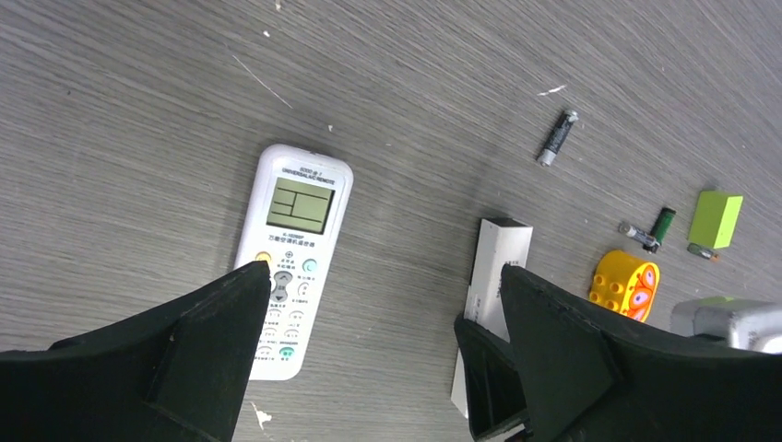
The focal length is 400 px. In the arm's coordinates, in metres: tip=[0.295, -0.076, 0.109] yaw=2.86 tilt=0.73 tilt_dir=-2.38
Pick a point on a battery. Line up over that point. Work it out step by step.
Battery: at (568, 119)
Spot straight below the gripper: (328, 223)
Error right in the picture ≈ 0.179 m
Error up in the picture ≈ 0.055 m
Picture right, in the arm's axes = (cos(yaw), sin(yaw)) = (cos(2.86), sin(2.86)) = (-0.961, 0.278)
Picture up, in the arm's axes = (-sin(yaw), cos(yaw)) = (-0.278, -0.961)
Move = error right × picture right + error up × picture up = 0.179 × (-0.961, 0.278) + 0.055 × (-0.278, -0.961) = (-0.187, -0.003) m
Target = tip + move = (0.295, -0.076) + (-0.187, -0.003) = (0.108, -0.079) m
Distance to move = √((-0.187)² + (-0.003)²) = 0.187 m
Lined up before moving (within 0.02 m)? 0.187 ≥ 0.02, so no
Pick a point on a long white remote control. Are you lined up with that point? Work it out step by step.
Long white remote control: at (302, 184)
Spot straight below the gripper: (328, 223)
Error right in the picture ≈ -0.012 m
Error up in the picture ≈ 0.023 m
Picture right, in the arm's axes = (cos(yaw), sin(yaw)) = (cos(2.86), sin(2.86)) = (-0.961, 0.278)
Picture up, in the arm's axes = (-sin(yaw), cos(yaw)) = (-0.278, -0.961)
Move = error right × picture right + error up × picture up = -0.012 × (-0.961, 0.278) + 0.023 × (-0.278, -0.961) = (0.005, -0.025) m
Target = tip + move = (0.295, -0.076) + (0.005, -0.025) = (0.300, -0.101) m
Distance to move = √(0.005² + (-0.025)²) = 0.025 m
Lined up (within 0.02 m)? 0.025 ≥ 0.02, so no
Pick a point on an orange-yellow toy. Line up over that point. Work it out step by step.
Orange-yellow toy: at (625, 281)
Spot straight below the gripper: (328, 223)
Error right in the picture ≈ 0.243 m
Error up in the picture ≈ -0.074 m
Picture right, in the arm's axes = (cos(yaw), sin(yaw)) = (cos(2.86), sin(2.86)) = (-0.961, 0.278)
Picture up, in the arm's axes = (-sin(yaw), cos(yaw)) = (-0.278, -0.961)
Move = error right × picture right + error up × picture up = 0.243 × (-0.961, 0.278) + (-0.074) × (-0.278, -0.961) = (-0.213, 0.139) m
Target = tip + move = (0.295, -0.076) + (-0.213, 0.139) = (0.082, 0.063) m
Distance to move = √((-0.213)² + 0.139²) = 0.254 m
Lined up before moving (within 0.02 m)? 0.254 ≥ 0.02, so no
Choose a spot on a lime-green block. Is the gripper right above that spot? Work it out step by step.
Lime-green block: at (717, 209)
Spot straight below the gripper: (328, 223)
Error right in the picture ≈ 0.367 m
Error up in the picture ≈ -0.027 m (measured in the arm's xy plane; from this camera angle, the point appears above the landing spot)
Picture right, in the arm's axes = (cos(yaw), sin(yaw)) = (cos(2.86), sin(2.86)) = (-0.961, 0.278)
Picture up, in the arm's axes = (-sin(yaw), cos(yaw)) = (-0.278, -0.961)
Move = error right × picture right + error up × picture up = 0.367 × (-0.961, 0.278) + (-0.027) × (-0.278, -0.961) = (-0.345, 0.128) m
Target = tip + move = (0.295, -0.076) + (-0.345, 0.128) = (-0.050, 0.052) m
Distance to move = √((-0.345)² + 0.128²) = 0.368 m
Lined up (within 0.02 m)? 0.368 ≥ 0.02, so no
